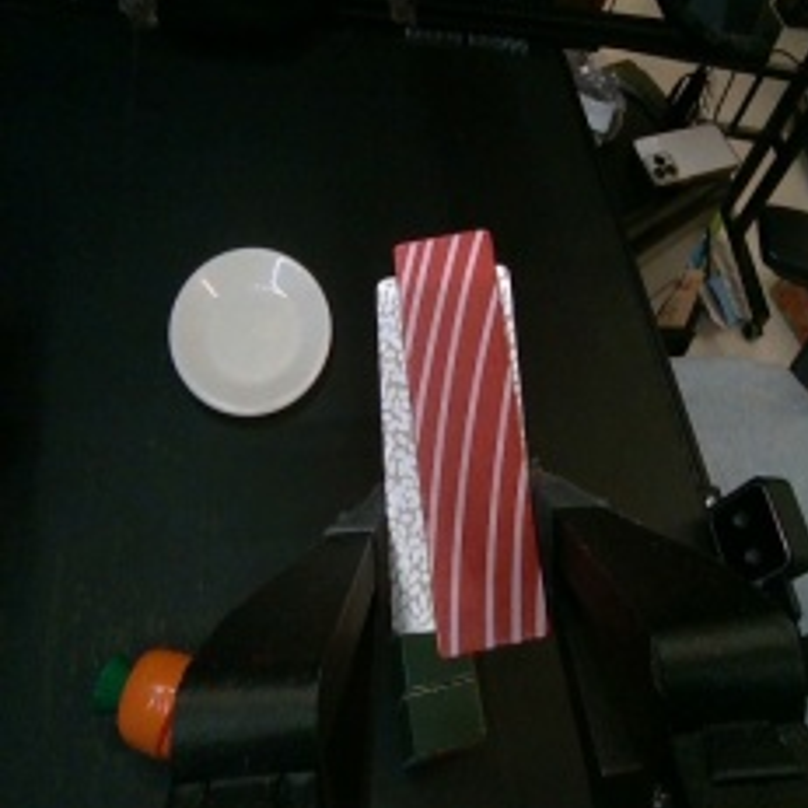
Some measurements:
the white plate real width (m)	0.10
